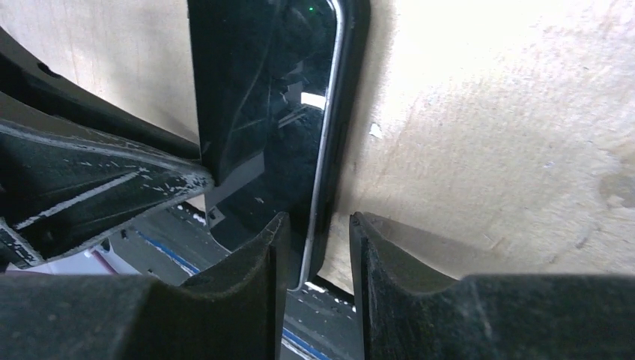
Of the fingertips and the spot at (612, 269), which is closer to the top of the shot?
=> The fingertips are closer to the top edge than the spot at (612, 269).
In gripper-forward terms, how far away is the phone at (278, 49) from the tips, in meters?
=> It's 0.030 meters.
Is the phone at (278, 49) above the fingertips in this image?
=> Yes.
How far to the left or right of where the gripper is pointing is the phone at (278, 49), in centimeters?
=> My estimate is 1.4 centimeters left.
